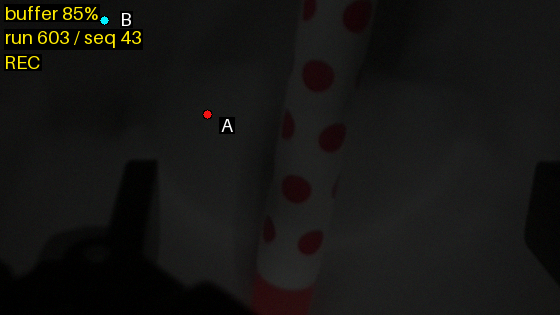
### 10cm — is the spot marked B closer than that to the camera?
no

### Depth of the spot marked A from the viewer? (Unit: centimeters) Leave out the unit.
18.5

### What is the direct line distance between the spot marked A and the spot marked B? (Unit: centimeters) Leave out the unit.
4.1

